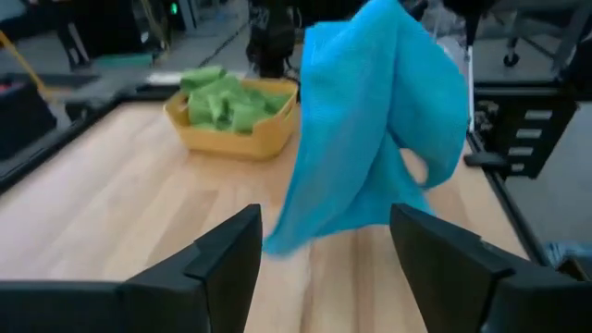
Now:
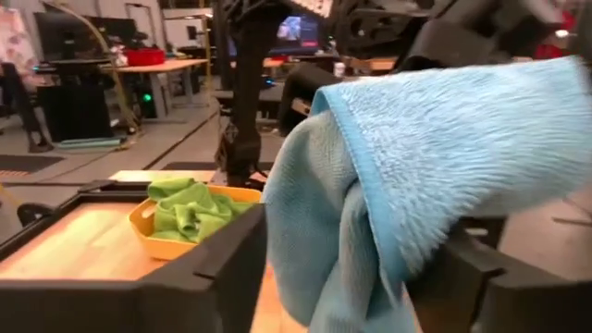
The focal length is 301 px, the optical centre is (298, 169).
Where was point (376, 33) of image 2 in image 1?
out of view
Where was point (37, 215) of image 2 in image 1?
[83, 113]
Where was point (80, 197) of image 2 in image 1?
[118, 97]
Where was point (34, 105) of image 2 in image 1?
[67, 22]
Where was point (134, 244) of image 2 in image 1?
[173, 136]
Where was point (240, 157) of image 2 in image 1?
[274, 46]
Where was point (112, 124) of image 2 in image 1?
[143, 39]
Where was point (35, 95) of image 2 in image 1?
[65, 8]
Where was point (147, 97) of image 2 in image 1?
[174, 8]
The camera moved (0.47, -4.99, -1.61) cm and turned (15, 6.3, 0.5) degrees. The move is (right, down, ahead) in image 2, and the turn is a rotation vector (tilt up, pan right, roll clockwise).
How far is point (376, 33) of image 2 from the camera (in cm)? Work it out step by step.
Same point in image 1: out of view, so can't triangulate
Estimated depth ≈ 27.2 cm
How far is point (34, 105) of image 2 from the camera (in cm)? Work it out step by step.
Same point in image 1: (67, 22)
Lens distortion: small
Corrected for the turn = (67, 22) rotated by (-15, -6.3, -0.5) degrees = (33, 104)
Disparity in x = 33 - 34 = -1 px, too small to triangulate
Estimated depth ≈ 365.6 cm
